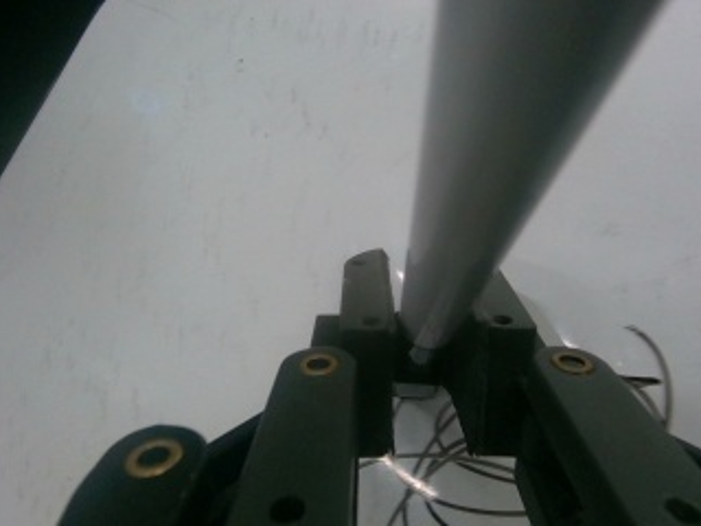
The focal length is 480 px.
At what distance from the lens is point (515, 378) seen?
0.074 meters

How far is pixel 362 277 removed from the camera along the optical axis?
9.5 centimetres

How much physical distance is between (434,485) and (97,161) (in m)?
0.227

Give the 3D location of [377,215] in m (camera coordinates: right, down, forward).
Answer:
(0.008, -0.014, 0.138)

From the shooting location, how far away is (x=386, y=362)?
77 millimetres

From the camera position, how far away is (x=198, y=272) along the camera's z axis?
17.4cm

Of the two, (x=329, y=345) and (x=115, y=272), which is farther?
(x=115, y=272)

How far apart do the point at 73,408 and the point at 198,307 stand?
2.82 inches

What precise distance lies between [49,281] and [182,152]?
9.5 cm

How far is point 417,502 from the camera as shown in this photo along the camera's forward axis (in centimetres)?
10.6

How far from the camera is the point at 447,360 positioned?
89mm

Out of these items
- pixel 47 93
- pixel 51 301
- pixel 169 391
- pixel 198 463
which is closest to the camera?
pixel 198 463

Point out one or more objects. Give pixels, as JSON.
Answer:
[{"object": "grey marker", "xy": [489, 154]}]

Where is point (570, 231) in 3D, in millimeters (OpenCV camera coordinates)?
(51, -7, 107)

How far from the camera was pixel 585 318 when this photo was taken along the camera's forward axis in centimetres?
10.0

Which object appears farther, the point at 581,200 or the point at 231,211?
the point at 231,211

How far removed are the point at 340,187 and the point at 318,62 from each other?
0.057 meters

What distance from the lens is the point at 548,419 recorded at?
6.3 centimetres
